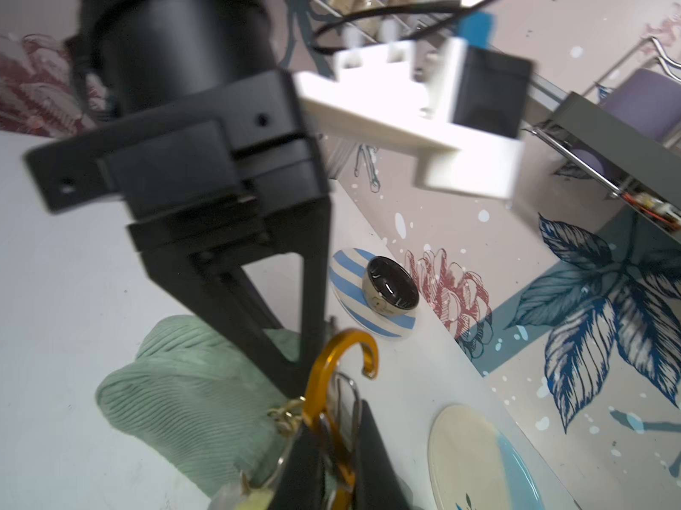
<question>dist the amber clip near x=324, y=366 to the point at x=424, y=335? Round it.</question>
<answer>54 centimeters.</answer>
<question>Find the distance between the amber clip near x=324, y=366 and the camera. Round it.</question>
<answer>8 centimeters.</answer>
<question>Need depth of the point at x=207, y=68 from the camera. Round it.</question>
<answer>8 centimeters.</answer>
